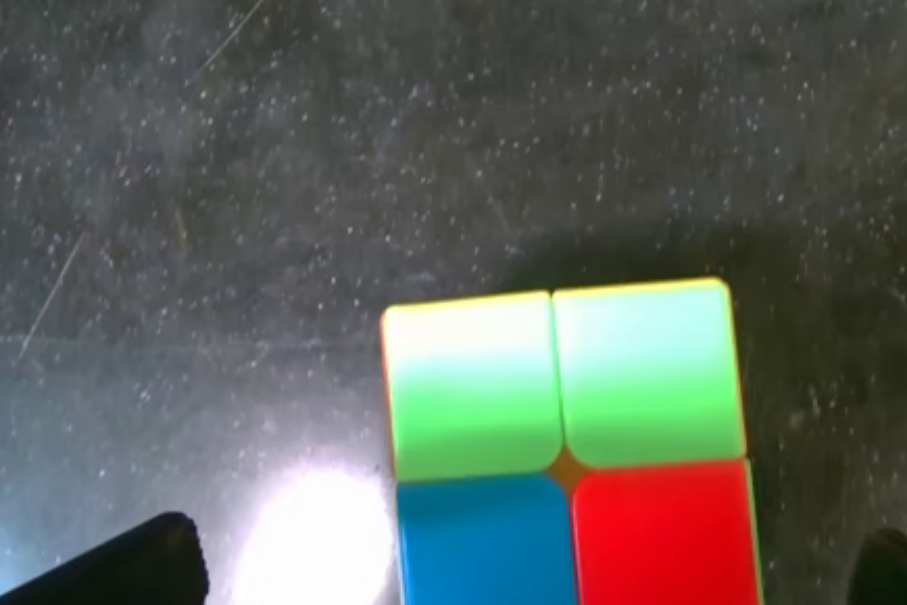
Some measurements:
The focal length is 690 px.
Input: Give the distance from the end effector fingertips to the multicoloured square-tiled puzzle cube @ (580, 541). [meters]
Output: roughly 0.008 m
